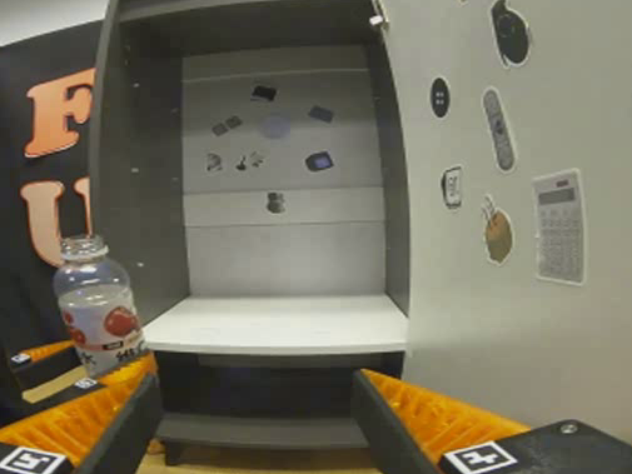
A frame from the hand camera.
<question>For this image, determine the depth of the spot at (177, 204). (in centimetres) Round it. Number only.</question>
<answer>69</answer>
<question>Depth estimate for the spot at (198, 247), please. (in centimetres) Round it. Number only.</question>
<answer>73</answer>
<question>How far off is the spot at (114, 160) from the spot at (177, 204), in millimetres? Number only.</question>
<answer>239</answer>
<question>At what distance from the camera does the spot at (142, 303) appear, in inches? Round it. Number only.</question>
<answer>21</answer>
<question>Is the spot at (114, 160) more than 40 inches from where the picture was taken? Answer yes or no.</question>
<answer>no</answer>
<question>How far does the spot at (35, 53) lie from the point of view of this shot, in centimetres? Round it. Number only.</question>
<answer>80</answer>
